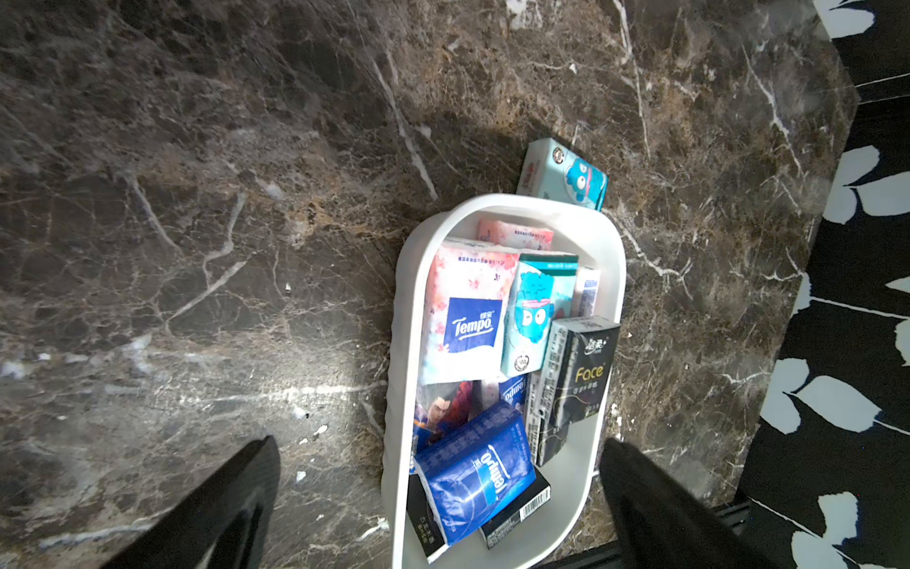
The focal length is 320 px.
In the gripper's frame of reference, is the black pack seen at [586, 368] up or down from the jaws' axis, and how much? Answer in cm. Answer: 5.2 down
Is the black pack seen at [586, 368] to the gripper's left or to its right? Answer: right
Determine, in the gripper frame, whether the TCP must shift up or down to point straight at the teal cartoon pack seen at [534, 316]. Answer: down
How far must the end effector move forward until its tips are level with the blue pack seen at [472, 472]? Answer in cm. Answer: 6.1
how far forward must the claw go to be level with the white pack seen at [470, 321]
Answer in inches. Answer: 3.2
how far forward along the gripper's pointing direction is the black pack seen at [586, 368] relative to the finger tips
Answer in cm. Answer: 9.3
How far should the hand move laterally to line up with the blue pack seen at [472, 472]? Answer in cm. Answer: 1.6 to the right
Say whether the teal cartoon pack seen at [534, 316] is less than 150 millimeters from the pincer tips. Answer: yes
